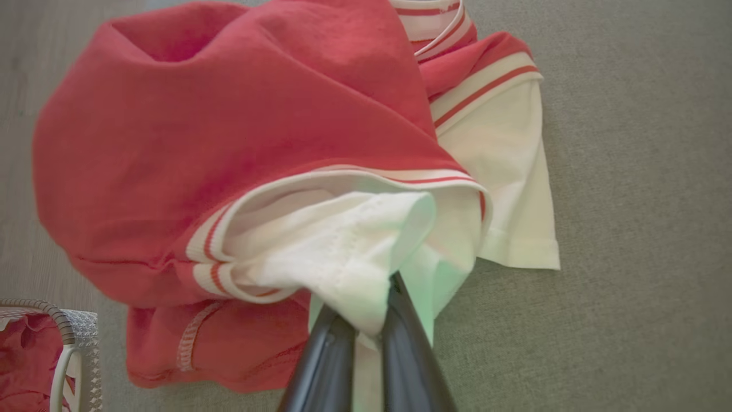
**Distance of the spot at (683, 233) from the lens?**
189 mm

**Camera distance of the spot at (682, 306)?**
166 mm

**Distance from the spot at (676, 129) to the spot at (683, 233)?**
97 mm

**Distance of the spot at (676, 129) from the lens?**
225 mm

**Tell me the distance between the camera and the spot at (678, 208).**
198 mm

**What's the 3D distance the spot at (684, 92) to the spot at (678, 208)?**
127 mm

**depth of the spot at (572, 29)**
255 mm

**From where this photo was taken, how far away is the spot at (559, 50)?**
243 mm

